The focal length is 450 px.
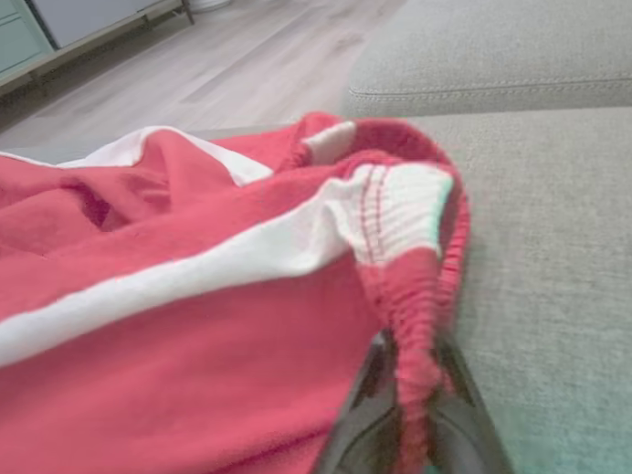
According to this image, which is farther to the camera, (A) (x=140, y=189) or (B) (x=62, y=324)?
(A) (x=140, y=189)

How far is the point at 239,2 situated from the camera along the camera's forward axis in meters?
3.179

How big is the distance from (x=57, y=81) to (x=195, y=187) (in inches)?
104.96

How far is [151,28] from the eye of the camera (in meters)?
3.074

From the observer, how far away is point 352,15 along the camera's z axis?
88.53 inches

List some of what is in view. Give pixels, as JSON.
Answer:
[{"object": "elastic waistband", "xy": [416, 306]}]

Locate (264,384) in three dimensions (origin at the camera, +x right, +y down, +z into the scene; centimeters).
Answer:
(-1.2, 3.5, 10.7)

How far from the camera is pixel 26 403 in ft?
0.380

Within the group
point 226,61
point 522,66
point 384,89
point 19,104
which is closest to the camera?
point 522,66

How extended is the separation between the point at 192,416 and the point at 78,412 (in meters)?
0.026

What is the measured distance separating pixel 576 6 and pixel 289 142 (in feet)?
1.211

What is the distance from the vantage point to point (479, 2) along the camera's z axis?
492mm

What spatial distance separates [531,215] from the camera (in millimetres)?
155

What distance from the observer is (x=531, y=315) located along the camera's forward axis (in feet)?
0.387

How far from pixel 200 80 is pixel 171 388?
1957 mm

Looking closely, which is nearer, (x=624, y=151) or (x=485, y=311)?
(x=485, y=311)

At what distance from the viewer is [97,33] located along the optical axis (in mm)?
2367

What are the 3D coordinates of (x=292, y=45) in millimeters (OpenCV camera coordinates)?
(-83, -785, 2046)
